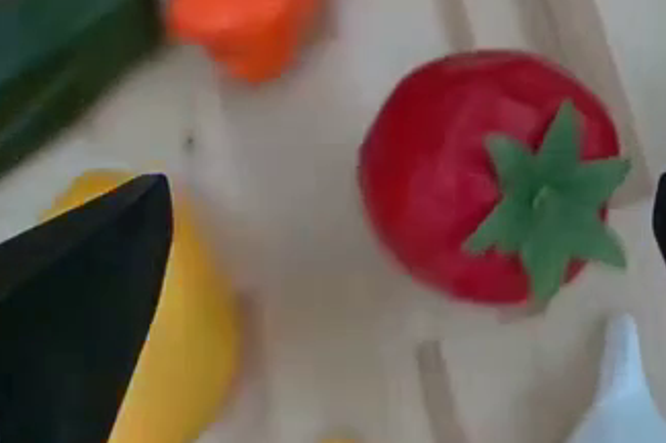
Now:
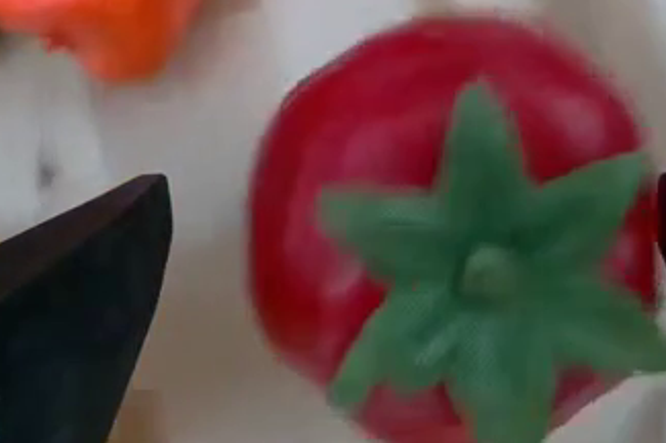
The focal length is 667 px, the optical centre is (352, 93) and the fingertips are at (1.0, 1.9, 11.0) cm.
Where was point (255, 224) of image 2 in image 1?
[370, 175]
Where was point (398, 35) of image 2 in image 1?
[461, 62]
